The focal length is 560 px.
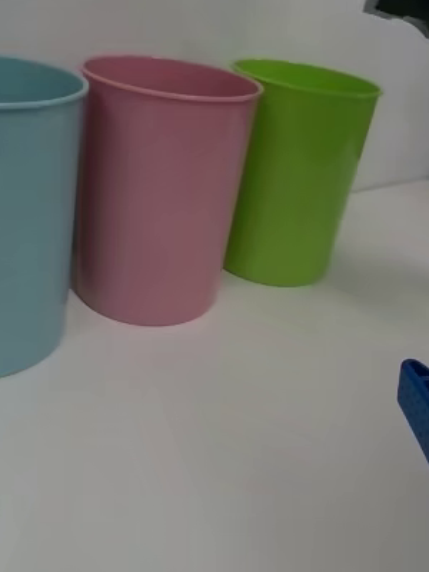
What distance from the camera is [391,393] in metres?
0.48

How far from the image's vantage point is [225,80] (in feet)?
1.74

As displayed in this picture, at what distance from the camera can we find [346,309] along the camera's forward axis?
59.2 centimetres

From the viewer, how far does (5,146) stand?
0.34 m

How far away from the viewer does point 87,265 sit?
0.52 m

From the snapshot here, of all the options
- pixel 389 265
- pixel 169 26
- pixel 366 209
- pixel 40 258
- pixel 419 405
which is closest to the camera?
pixel 419 405

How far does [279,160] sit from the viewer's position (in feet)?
1.80

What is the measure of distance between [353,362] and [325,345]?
0.03m

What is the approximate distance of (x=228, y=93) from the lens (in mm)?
530

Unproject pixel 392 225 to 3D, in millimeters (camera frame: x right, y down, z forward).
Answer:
(256, -88, 811)

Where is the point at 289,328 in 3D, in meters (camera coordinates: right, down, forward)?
(0.072, 0.039, 0.549)

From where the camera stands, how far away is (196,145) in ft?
1.43

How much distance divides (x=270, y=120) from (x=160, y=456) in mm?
322

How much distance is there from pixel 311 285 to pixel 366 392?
0.18 meters

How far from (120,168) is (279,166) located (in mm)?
177

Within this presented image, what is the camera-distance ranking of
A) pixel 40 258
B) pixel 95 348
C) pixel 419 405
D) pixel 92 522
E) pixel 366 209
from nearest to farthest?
pixel 419 405 → pixel 92 522 → pixel 40 258 → pixel 95 348 → pixel 366 209

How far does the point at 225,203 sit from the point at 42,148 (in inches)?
7.14

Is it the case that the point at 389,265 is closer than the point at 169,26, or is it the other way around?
the point at 169,26

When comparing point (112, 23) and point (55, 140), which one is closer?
point (55, 140)

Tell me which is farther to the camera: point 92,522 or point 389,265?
point 389,265

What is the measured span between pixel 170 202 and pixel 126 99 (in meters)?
0.09

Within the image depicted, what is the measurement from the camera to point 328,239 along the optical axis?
0.61m

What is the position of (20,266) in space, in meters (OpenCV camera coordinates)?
(-0.138, -0.014, 0.396)
